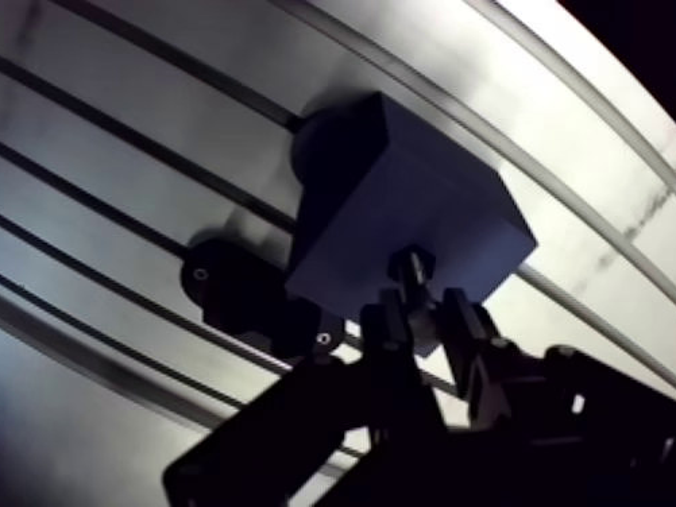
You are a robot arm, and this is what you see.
### Which is farther from the spot the photo was taken from, the block at (414, 216) or the surface at (167, 440)?
(a) the surface at (167, 440)
(b) the block at (414, 216)
(a)

### Distance, the surface at (499, 107) to the surface at (29, 246)?
(a) 95.7 cm
(b) 174.6 cm
(c) 28.8 cm
(d) 52.5 cm
(c)

### Looking at this photo, what's the depth of the surface at (661, 248)?
(a) 39.9 cm
(b) 27.5 cm
(c) 57.9 cm
(b)

### what is distance of the surface at (29, 246) to the camera
(a) 28.8 cm
(b) 51.8 cm
(a)

### What is the distance between the camera and the surface at (8, 309)?
(a) 15.9 cm
(b) 63.0 cm
(c) 31.6 cm
(c)

